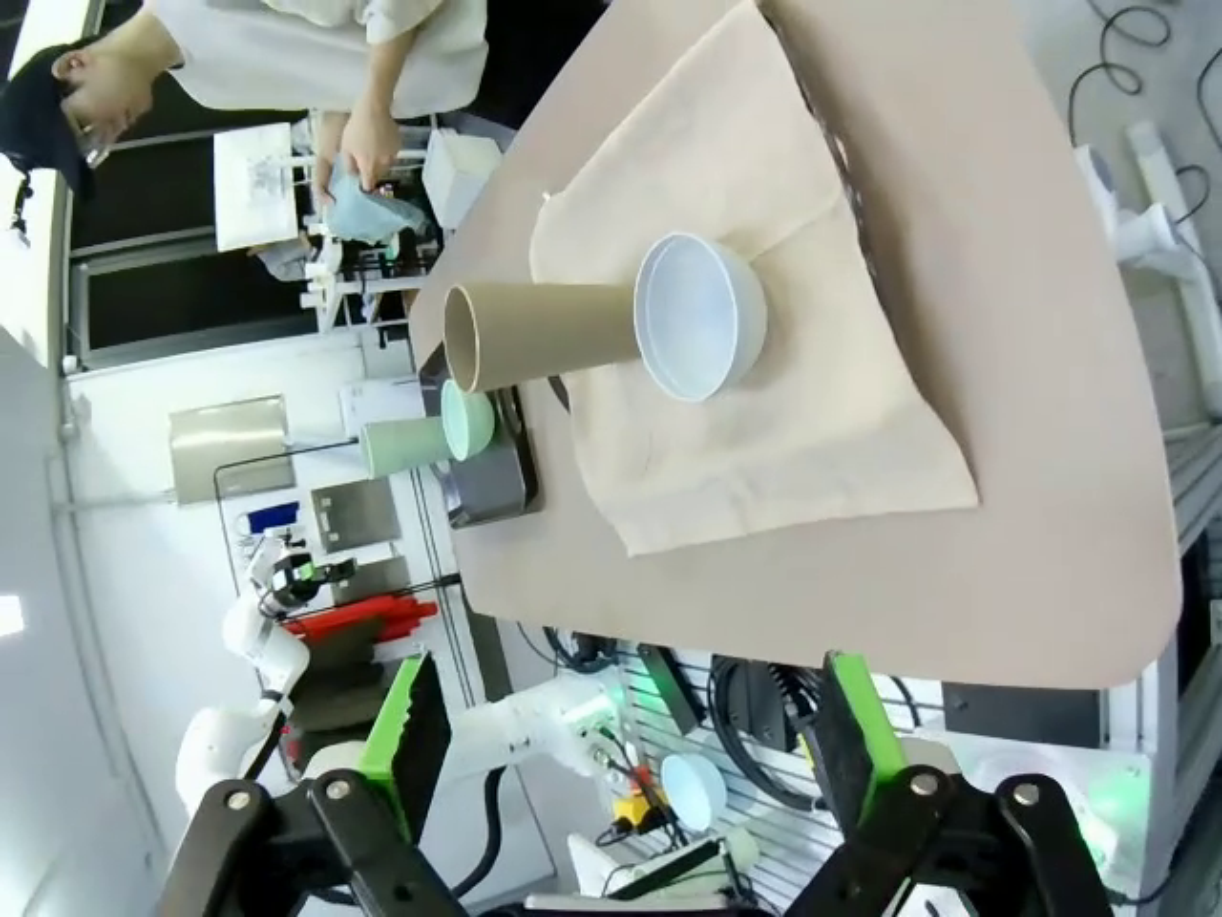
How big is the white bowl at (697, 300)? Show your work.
Real size ~ 11.2 cm
Opposite edges: (700, 237), (700, 400)
Apparent size = 400 - 237 = 163 px
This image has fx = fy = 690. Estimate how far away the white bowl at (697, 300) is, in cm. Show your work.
Distance from the camera = focal length * real size / apparent size = 690 * 11.2 / 163 = 47.4 cm
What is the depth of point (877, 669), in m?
0.43
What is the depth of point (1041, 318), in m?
0.29
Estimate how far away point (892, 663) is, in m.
0.42
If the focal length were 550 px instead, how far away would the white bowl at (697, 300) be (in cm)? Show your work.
Distance from the camera = focal length * real size / apparent size = 550 * 11.2 / 163 = 37.8 cm
